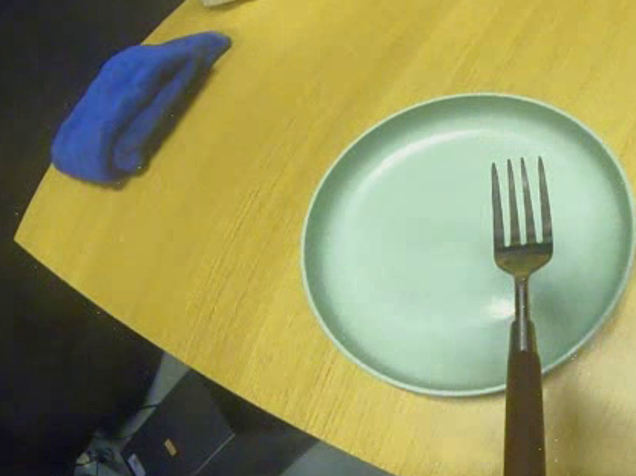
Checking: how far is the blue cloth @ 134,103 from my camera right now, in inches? 18.7 inches.
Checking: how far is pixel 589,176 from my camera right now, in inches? 11.2 inches.
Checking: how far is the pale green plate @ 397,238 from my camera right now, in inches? 13.2 inches.
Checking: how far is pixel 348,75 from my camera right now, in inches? 17.2 inches.
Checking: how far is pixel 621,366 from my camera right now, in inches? 9.3 inches.
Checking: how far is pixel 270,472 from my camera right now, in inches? 45.3 inches.
